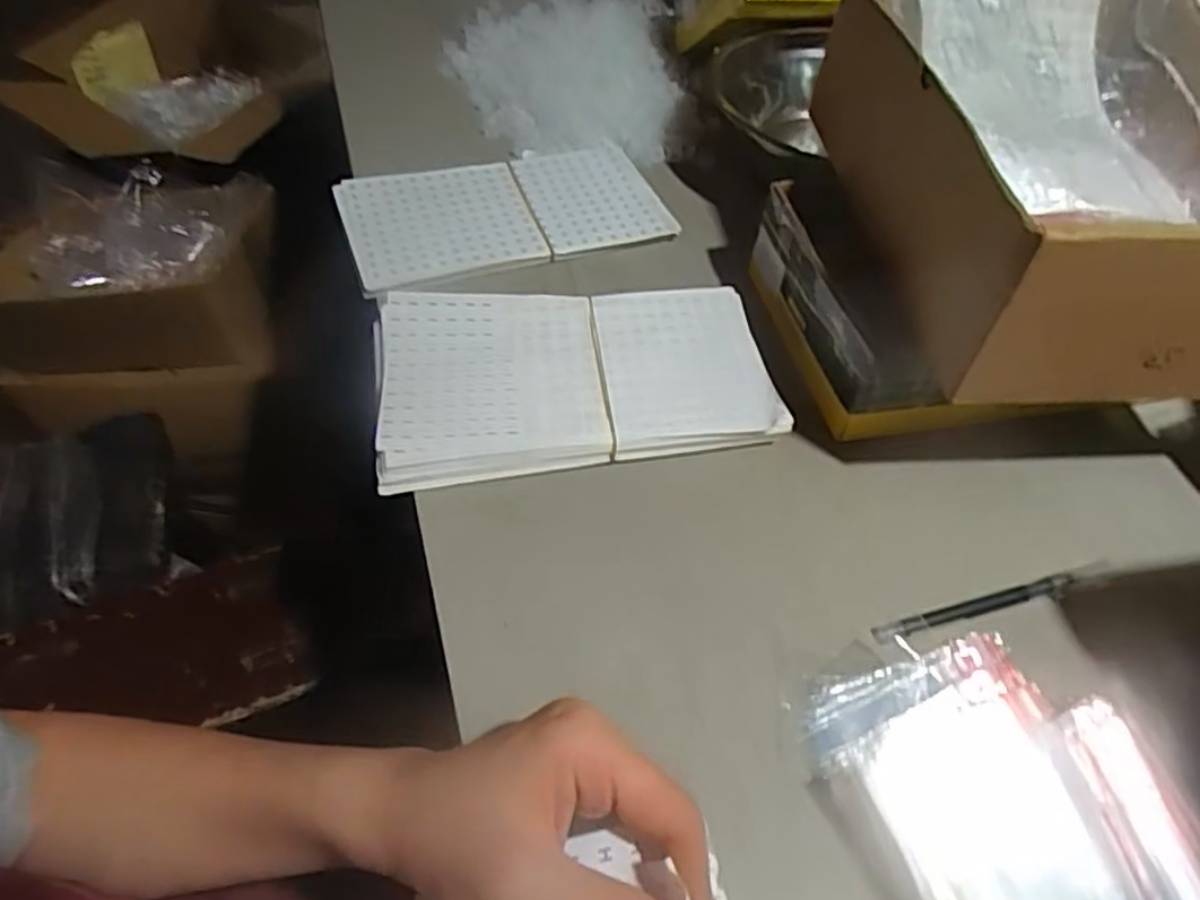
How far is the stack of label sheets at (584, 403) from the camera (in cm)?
48.2
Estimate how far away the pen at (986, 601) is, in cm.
40.4
